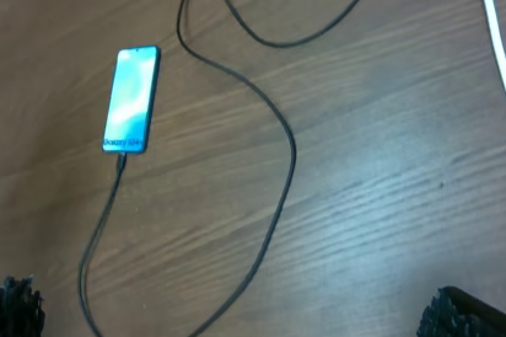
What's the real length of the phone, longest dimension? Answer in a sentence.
Taking its longest dimension, the phone measures about 0.158 meters.
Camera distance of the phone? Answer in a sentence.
The range from the camera to the phone is 0.563 meters.
